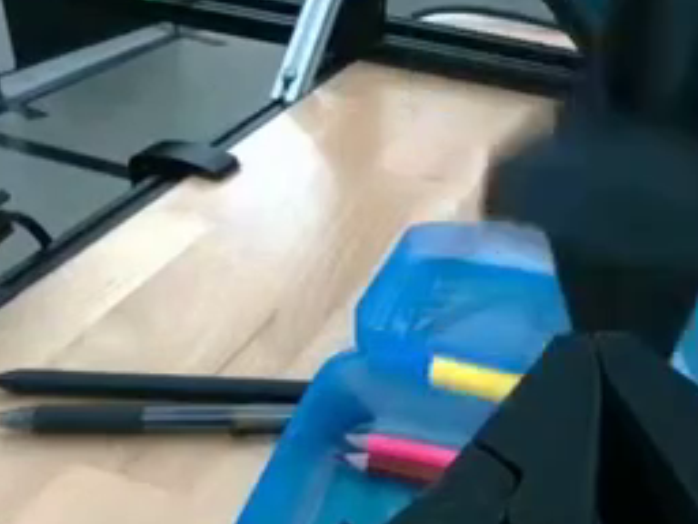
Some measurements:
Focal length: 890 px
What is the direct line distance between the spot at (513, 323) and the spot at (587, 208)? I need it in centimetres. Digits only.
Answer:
26.6
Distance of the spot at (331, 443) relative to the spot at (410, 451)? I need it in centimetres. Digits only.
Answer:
3.0
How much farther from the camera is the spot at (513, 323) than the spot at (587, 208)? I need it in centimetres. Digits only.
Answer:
26.1
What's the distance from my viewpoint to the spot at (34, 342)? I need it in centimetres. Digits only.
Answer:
39.6
